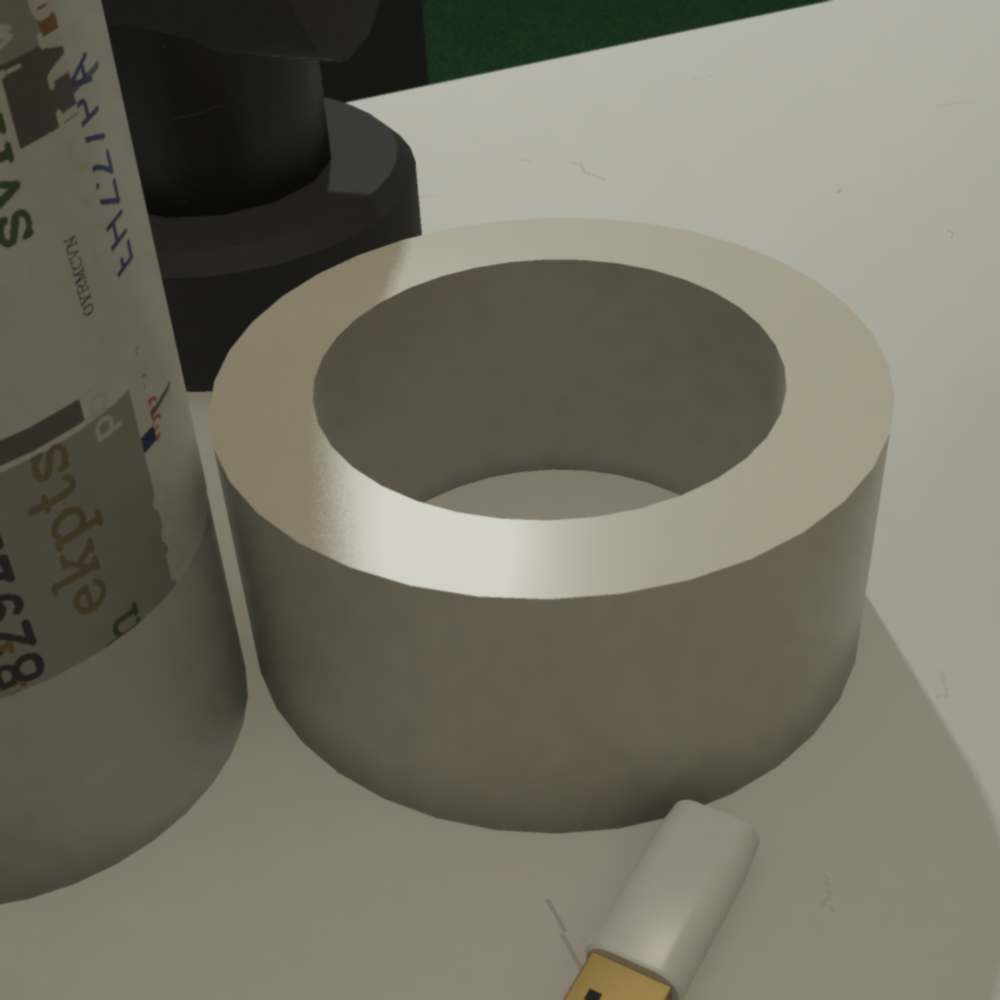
<question>Please identify which of the point at (x=914, y=780) and the point at (x=87, y=371) is nearest the camera.
A: the point at (x=914, y=780)
B: the point at (x=87, y=371)</question>
<answer>B</answer>
<question>What distance is the point at (x=622, y=564) from the camera at?
A: 39.7 cm
B: 19.2 cm</question>
<answer>B</answer>
<question>What distance separates the point at (x=956, y=63) from the point at (x=87, y=371)?
A: 35.5 cm
B: 16.6 cm</question>
<answer>A</answer>
